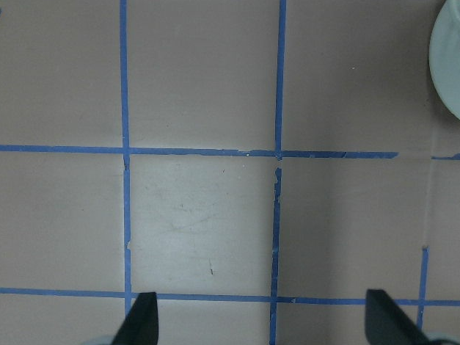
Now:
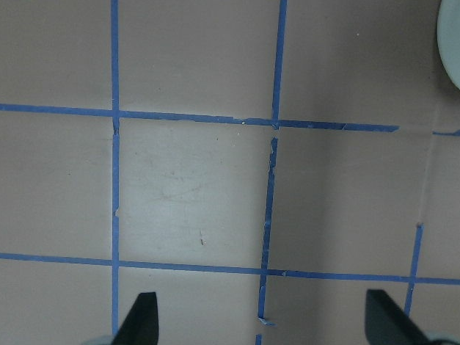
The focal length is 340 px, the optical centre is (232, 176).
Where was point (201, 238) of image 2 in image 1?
[210, 267]
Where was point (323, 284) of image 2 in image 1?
[333, 310]
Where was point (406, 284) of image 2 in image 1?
[416, 307]
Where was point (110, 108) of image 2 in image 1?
[121, 145]
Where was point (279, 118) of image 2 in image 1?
[281, 149]
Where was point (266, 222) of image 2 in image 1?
[274, 250]
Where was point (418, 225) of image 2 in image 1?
[424, 248]
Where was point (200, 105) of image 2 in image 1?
[206, 139]
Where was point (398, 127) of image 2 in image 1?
[397, 153]
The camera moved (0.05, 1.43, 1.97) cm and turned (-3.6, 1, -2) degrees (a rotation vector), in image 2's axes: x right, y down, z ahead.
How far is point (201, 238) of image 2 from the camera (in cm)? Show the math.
Match in image 1: (210, 267)
Lens distortion: small
With the camera's turn undone = (210, 267) rotated by (3.6, -1, 2) degrees = (202, 244)
Parallax in y = 244 - 238 = 6 px, too small to triangulate
Depth: about 54.2 cm
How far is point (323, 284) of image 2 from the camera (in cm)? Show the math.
Match in image 1: (333, 310)
Lens distortion: small
With the camera's turn undone = (333, 310) rotated by (3.6, -1, 2) degrees = (320, 289)
Parallax in y = 289 - 284 = 5 px, too small to triangulate
Depth: about 55.4 cm
